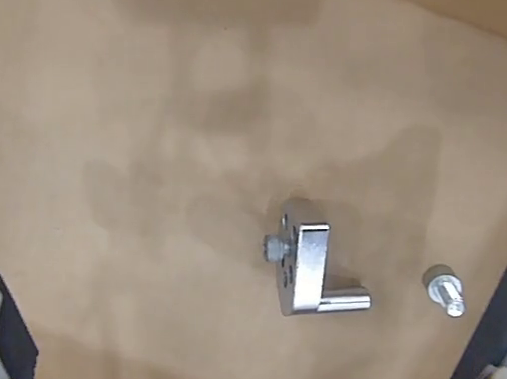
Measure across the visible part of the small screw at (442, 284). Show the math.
Real span ≈ 2.1 cm
Edges: (433, 266), (458, 316)
Apparent span = √((458 - 433)² + (316 - 266)²) = 56 px
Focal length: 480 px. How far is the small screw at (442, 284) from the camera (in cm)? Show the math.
Distance = focal length × real span / apparent span = 480 × 2.1 / 56 = 18.0 cm
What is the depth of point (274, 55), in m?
0.160
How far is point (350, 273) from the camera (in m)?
0.187
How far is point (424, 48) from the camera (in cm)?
15.6
